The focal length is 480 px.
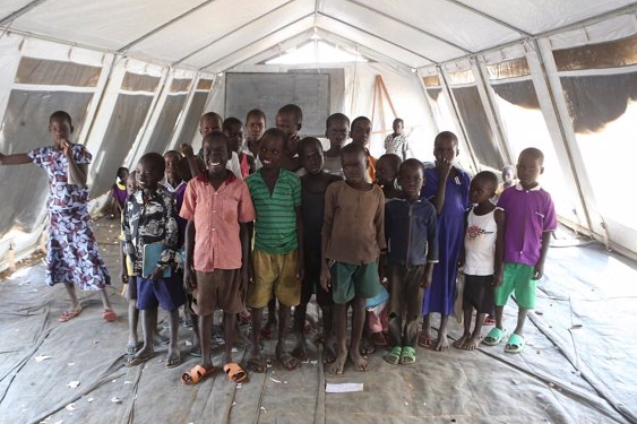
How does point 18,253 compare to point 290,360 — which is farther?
point 18,253

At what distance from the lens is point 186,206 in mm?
2626

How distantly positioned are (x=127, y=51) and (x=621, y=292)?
5.05 meters

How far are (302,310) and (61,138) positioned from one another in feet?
6.52

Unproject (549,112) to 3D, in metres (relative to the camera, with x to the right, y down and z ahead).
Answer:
(2.25, -0.97, 4.73)

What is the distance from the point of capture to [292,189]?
2.72 metres

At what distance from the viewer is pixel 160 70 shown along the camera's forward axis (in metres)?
5.88

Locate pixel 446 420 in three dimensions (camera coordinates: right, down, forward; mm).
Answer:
(655, 1069, 2477)

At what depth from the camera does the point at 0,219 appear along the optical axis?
4078mm

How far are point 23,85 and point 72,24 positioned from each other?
23.5 inches

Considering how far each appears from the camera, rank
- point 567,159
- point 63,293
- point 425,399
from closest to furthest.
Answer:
1. point 425,399
2. point 63,293
3. point 567,159

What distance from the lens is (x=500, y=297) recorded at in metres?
3.18

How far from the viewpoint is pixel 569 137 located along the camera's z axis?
4.65 meters

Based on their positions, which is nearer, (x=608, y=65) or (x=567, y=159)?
(x=608, y=65)

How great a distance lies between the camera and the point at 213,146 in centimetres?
251

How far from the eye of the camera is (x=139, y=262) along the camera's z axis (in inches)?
110

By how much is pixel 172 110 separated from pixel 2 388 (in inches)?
216

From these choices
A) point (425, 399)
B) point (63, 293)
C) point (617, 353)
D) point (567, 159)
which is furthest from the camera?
point (567, 159)

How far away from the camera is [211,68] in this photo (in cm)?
811

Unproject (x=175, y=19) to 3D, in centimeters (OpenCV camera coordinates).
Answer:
(-133, -179, 438)

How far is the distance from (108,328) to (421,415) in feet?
7.44

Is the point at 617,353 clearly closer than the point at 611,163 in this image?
Yes

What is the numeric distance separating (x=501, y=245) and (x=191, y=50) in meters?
4.61
